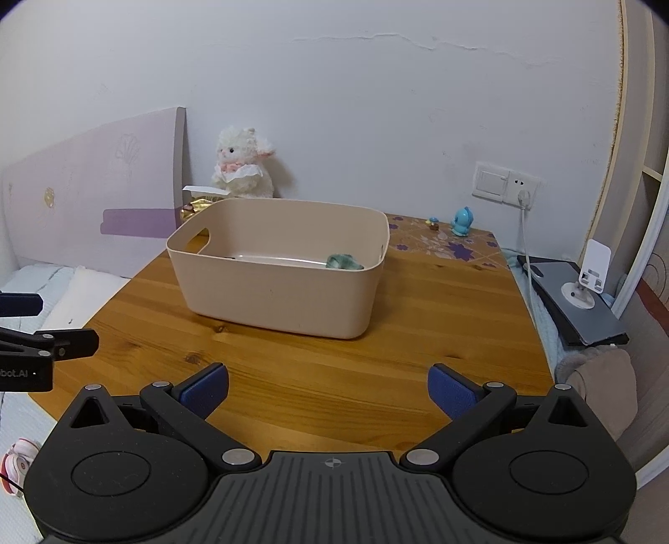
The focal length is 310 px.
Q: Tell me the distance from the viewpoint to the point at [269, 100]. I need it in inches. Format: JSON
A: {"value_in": 26}
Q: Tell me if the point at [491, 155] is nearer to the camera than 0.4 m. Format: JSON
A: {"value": false}
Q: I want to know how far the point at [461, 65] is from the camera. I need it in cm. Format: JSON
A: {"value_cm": 53}
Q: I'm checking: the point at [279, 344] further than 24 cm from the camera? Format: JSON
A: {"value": true}
